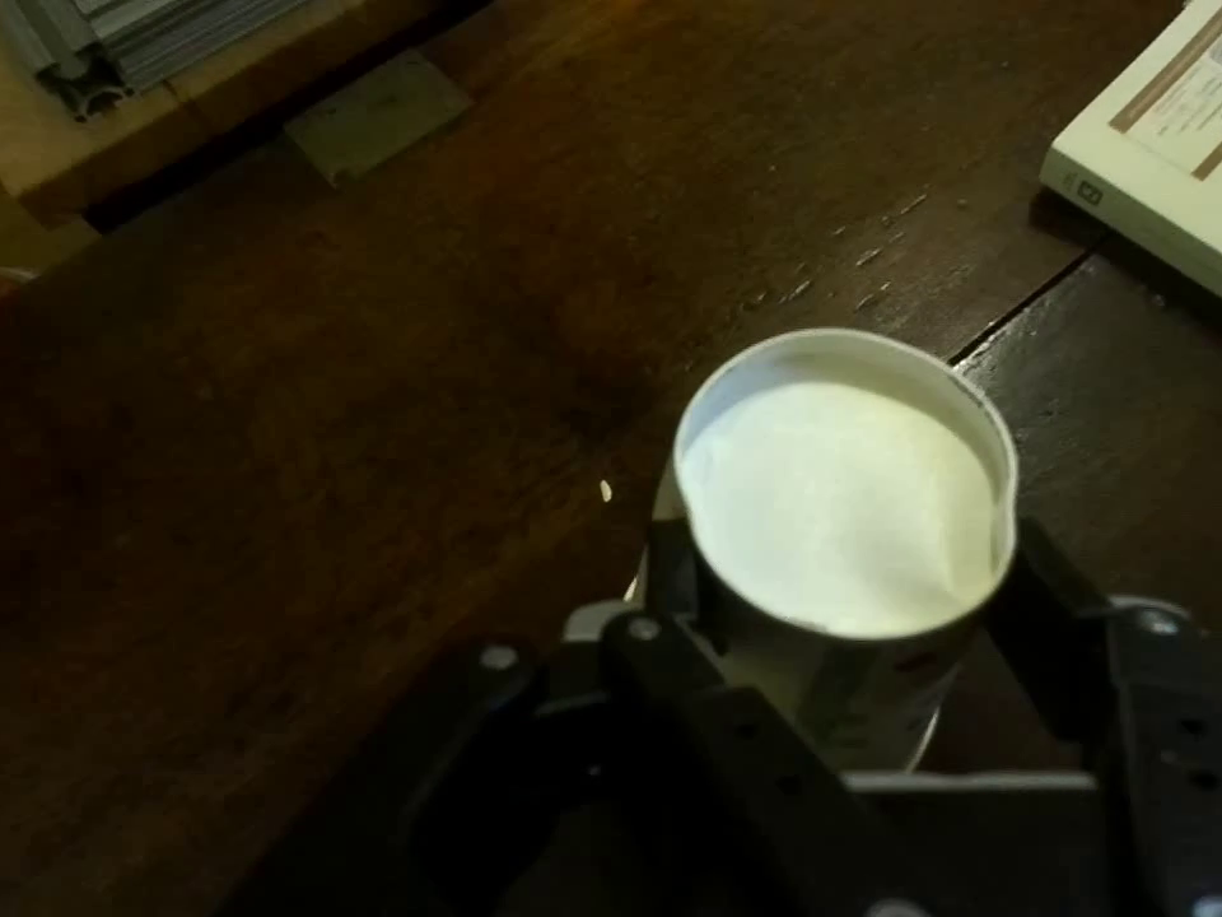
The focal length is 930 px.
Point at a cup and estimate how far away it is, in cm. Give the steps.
Pixel: (833, 526)
Opposite edges: (670, 460), (982, 608)
Apparent size = √((982 - 670)² + (608 - 460)²) = 345 px
Real size ≈ 5.5 cm
Distance = focal length · real size / apparent size = 930 · 5.5 / 345 = 14.8 cm
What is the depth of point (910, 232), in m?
0.365
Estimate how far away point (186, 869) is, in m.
0.288
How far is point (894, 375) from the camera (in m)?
0.165
